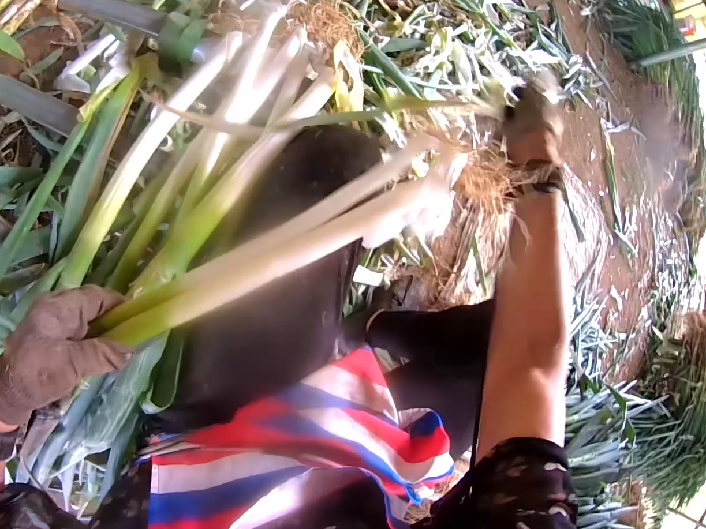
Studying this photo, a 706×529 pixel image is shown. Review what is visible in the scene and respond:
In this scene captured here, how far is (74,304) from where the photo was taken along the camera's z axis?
0.182 meters

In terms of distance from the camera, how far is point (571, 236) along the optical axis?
1143 millimetres

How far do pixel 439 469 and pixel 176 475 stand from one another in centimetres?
30.8

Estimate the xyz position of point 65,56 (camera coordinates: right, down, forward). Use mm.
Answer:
(-645, -512, 519)

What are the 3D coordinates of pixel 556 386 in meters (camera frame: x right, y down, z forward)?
(0.199, 0.111, 0.282)

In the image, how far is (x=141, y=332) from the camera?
20.7 centimetres

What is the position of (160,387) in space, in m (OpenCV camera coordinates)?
(-0.189, 0.128, 0.306)

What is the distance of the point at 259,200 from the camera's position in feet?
1.182

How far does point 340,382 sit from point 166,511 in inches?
9.89

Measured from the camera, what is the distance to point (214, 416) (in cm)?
31.1

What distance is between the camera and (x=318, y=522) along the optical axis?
0.676 feet

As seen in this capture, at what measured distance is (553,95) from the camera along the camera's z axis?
42.38 inches

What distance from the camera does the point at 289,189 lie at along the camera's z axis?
376 millimetres

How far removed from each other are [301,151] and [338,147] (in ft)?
0.158

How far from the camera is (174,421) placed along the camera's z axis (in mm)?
309
